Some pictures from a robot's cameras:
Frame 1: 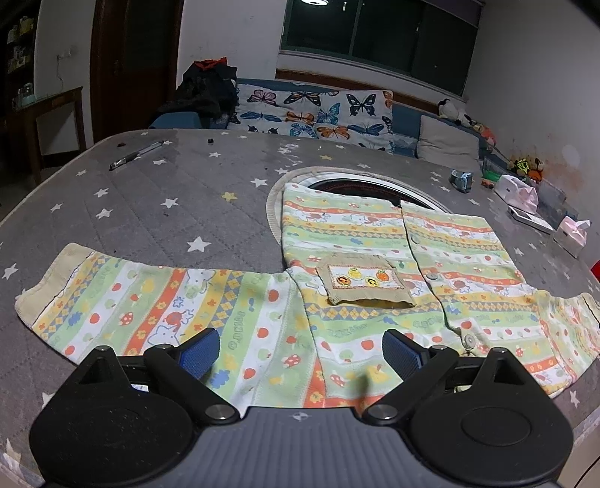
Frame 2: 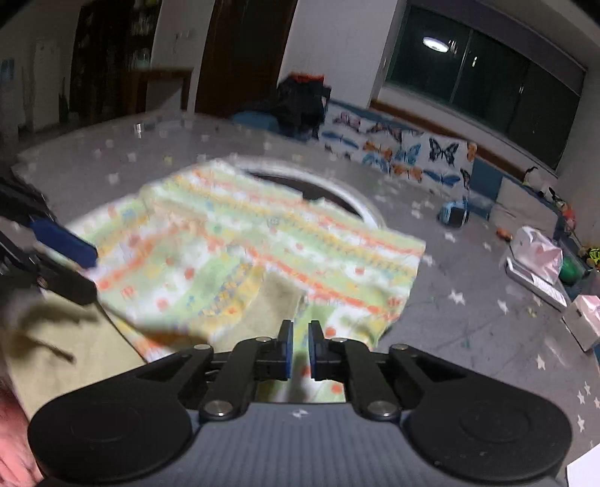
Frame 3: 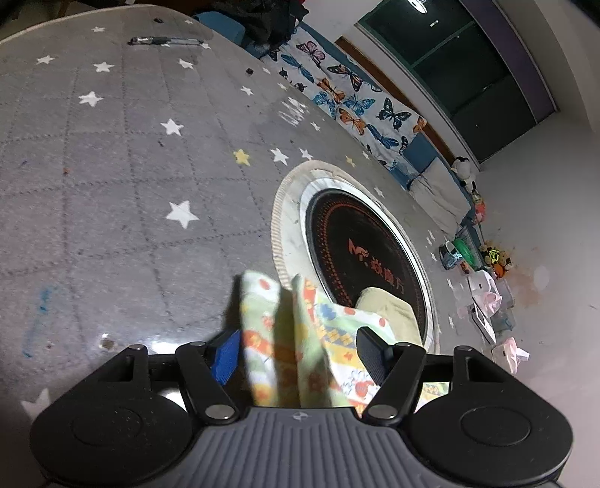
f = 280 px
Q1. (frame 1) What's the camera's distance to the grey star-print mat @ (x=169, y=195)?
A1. 32.4 centimeters.

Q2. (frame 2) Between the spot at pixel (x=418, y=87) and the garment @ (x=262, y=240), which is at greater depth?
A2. Farther: the spot at pixel (x=418, y=87)

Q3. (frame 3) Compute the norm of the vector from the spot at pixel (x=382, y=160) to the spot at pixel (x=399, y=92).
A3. Close to 81.2 centimeters.

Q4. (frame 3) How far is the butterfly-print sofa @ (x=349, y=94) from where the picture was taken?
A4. The butterfly-print sofa @ (x=349, y=94) sits about 156.6 centimeters away.

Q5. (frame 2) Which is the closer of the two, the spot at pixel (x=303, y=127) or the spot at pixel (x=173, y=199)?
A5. The spot at pixel (x=173, y=199) is nearer.

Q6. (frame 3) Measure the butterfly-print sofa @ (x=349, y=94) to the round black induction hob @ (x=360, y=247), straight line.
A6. Close to 166.3 centimeters.

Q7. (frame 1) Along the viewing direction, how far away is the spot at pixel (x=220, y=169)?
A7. It's about 40.2 centimeters away.

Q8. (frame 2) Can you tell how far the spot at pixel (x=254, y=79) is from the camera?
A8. The camera is 209.0 centimeters from the spot at pixel (x=254, y=79).

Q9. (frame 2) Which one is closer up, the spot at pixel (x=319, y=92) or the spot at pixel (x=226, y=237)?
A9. The spot at pixel (x=226, y=237), it seems.

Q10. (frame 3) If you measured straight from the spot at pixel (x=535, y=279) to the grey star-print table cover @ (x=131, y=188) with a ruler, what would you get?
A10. Roughly 241.1 centimeters in a straight line.

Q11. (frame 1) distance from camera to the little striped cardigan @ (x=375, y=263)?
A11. Estimated at 27.1 centimeters.

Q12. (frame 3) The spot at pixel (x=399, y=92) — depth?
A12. That's 197.1 centimeters.

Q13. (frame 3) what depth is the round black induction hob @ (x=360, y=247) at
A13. About 33.6 centimeters from the camera.

